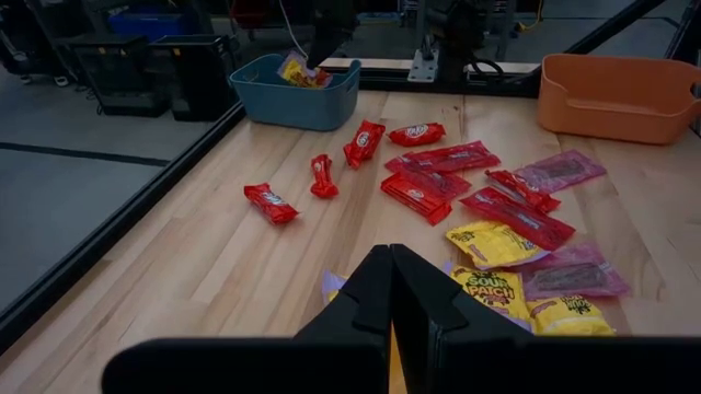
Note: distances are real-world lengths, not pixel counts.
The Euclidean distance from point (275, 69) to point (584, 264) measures 59 cm.
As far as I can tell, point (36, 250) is 158 cm from the camera.
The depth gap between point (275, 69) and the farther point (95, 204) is 114 cm.
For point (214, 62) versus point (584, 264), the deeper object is point (214, 62).
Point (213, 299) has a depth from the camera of 34 cm.
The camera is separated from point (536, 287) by 33 cm.
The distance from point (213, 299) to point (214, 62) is 226 cm.
